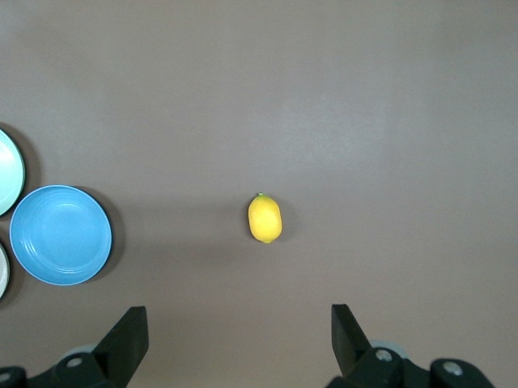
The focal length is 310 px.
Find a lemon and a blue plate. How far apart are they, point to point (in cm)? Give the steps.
Lemon: at (265, 220), depth ≈ 55.2 cm
Blue plate: at (60, 230), depth ≈ 61.4 cm
Difference across the image ≈ 40.5 cm
Depth difference = 61.4 - 55.2 = 6.2 cm
Distance = √(difference across the image² + depth difference²) = √(40.5² + 6.2²) = 41.0 cm
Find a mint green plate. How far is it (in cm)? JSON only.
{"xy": [11, 162], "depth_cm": 60.2}
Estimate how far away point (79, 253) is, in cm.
61.5
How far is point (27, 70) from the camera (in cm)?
59.7
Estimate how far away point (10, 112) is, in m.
0.604
